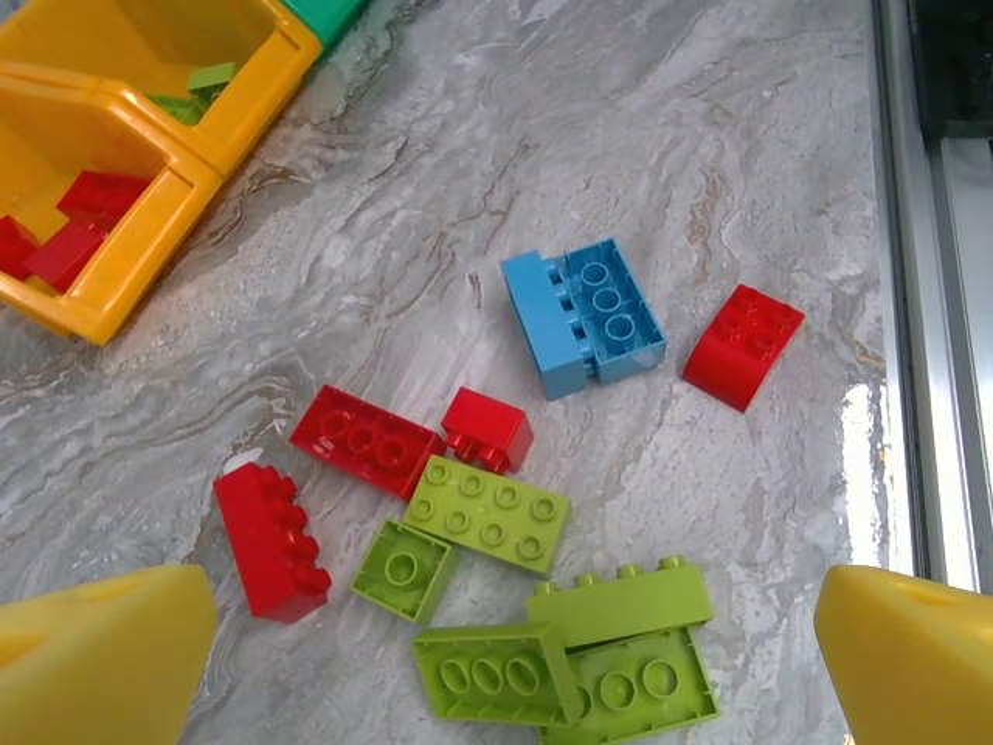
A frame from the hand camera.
What width must the gripper clear to close on the blue lego at (587, 318), in millimetres? Return JSON.

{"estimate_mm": 59}

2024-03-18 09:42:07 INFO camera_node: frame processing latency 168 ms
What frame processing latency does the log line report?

168 ms

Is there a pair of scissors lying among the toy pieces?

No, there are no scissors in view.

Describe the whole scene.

Red, green and blue toy building bricks are scattered on a grey marble-patterned surface. Yellow-orange bins at the upper left hold more red and green bricks, with part of a teal-green one beside them. Two yellow gripper fingers reach in from the lower corners, and a metal rail runs along the right edge.

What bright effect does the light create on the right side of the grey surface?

A shiny white reflection

Let me know the depth of the blue lego at (587, 318). (Unit: millimetres) Return JSON.

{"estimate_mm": 286}

